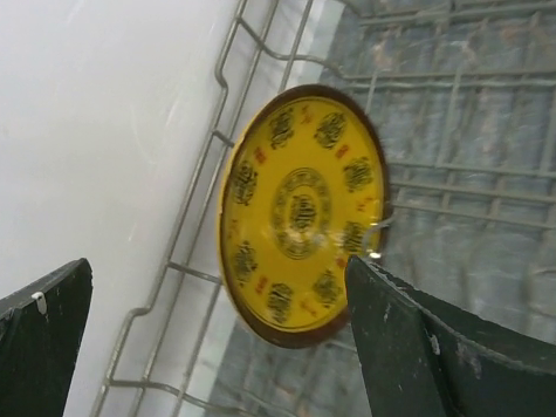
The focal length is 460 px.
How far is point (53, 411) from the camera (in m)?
0.117
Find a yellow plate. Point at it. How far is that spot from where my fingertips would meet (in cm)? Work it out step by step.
Where the fingertips would meet: at (218, 270), depth: about 14.9 cm
Yellow plate: at (306, 180), depth: about 27.6 cm
Ahead = object depth - fingertip depth = 27.6 - 14.9 = 12.7 cm
Right of the fingertips: about 5.1 cm
Down from the fingertips: about -3.7 cm
Straight-line distance = sqrt(ahead^2 + right^2 + down^2) = sqrt(12.7^2 + 5.1^2 + (-3.7)^2) = 14.2 cm
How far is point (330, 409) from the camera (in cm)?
30.0
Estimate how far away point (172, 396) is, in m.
0.336
